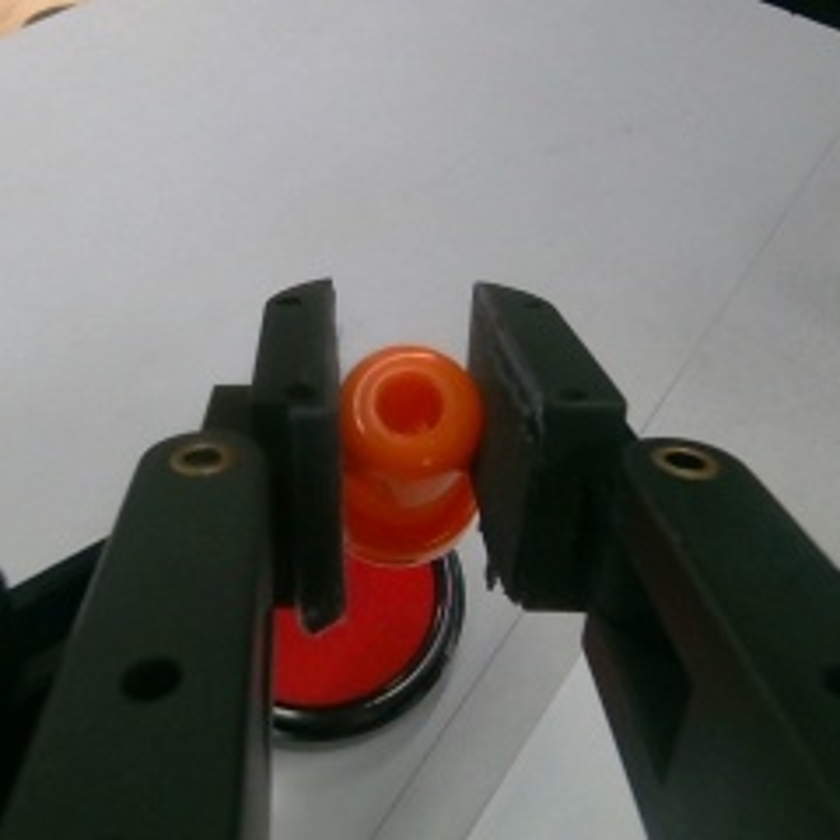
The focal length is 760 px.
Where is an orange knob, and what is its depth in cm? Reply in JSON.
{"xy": [407, 393], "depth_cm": 10.0}
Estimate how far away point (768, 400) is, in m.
0.23
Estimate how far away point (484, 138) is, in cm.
30.1
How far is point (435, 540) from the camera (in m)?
0.10
